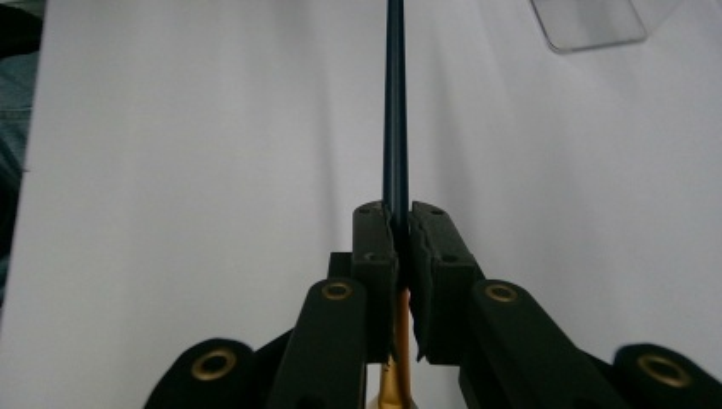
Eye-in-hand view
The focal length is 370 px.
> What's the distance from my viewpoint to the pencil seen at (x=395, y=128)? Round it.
9cm.
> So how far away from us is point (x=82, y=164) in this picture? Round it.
20cm.
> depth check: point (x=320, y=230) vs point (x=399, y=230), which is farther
Point (x=320, y=230).
